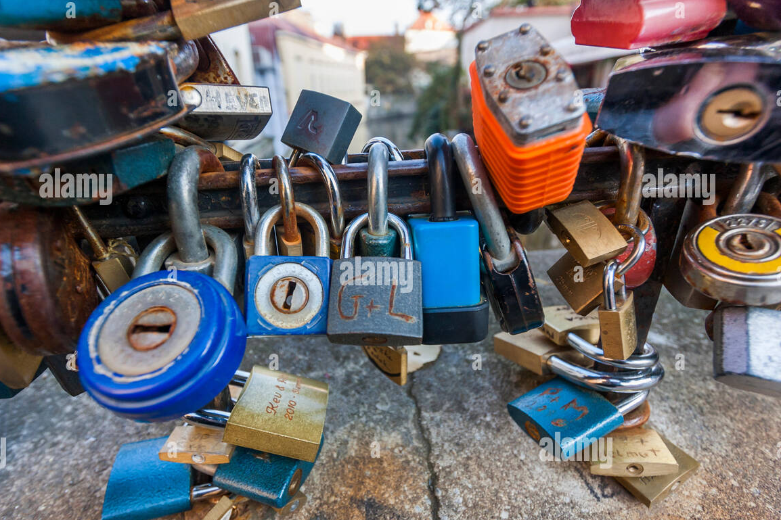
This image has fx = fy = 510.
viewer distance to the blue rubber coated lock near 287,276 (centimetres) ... 22
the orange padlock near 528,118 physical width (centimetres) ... 4
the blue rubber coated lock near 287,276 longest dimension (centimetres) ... 7
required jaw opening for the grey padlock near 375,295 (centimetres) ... 4
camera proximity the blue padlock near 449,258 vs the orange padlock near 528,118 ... orange padlock
